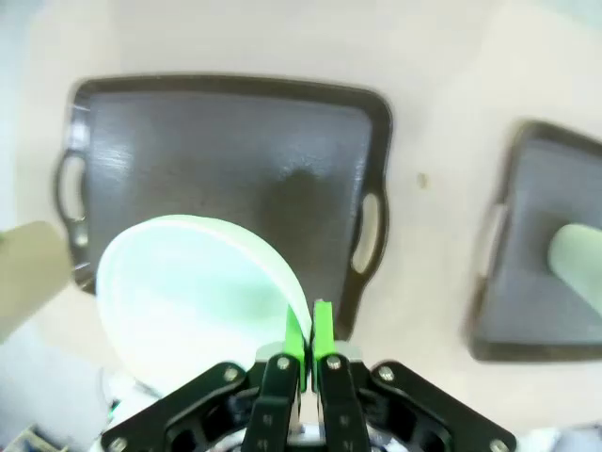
Q: How far is the mint bowl at column 189, row 299 from me, looking through this camera? Roughly is fine. Answer in a sentence.
A: I'd say 173mm.
Q: How far is the spot at pixel column 114, row 25 from me, looking through this camera? Roughly is fine. Answer in a sentence.
A: I'd say 339mm.
Q: How far is the spot at pixel column 346, row 208 from me, looking through this camera? Roughly is fine. Answer in a sentence.
A: I'd say 358mm.
